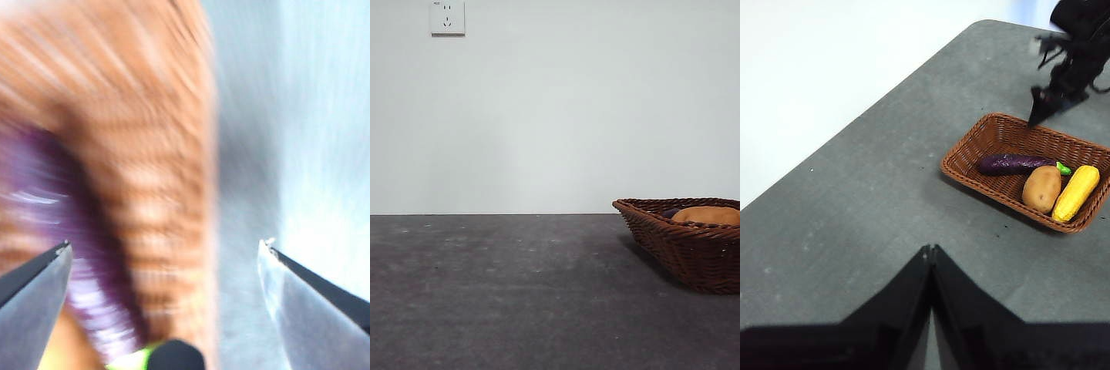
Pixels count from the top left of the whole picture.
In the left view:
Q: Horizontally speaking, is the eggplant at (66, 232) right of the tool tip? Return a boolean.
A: false
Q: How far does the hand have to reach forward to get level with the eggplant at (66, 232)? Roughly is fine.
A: 5 centimeters
